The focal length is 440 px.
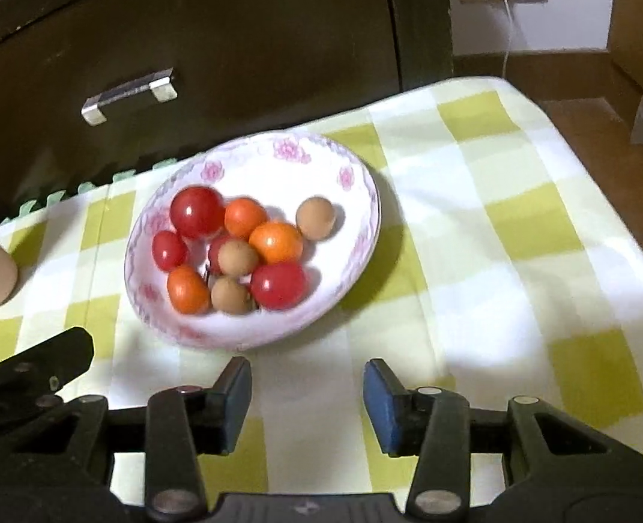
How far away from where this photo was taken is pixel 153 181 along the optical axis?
39.4cm

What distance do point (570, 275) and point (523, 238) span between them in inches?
1.60

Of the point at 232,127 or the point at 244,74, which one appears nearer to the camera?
the point at 244,74

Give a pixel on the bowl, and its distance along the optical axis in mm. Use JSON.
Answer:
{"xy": [365, 232], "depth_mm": 275}

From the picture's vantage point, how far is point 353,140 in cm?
36.0

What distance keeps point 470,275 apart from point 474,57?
64.2cm

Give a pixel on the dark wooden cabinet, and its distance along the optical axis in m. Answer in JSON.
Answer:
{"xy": [241, 27], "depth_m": 0.313}

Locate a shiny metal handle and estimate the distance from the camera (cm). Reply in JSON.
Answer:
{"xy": [128, 90], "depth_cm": 33.1}

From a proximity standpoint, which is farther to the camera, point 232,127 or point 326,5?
point 232,127

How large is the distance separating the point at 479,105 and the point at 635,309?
0.207 m

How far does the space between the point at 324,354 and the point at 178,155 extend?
253 millimetres

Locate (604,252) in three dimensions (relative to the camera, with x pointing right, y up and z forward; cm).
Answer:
(18.6, 0.6, 25.2)

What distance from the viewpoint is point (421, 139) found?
1.114 feet

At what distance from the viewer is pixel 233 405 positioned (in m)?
0.106

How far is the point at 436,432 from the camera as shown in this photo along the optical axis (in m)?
0.079

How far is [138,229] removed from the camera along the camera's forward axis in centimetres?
31.9

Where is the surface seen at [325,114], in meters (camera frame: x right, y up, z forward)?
(0.004, 0.131, 0.385)

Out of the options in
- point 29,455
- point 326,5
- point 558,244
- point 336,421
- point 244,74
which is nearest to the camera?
point 29,455

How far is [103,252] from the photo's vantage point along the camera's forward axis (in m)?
0.359

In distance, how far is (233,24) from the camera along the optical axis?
1.019 feet

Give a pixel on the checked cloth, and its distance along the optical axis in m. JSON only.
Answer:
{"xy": [511, 268], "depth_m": 0.261}
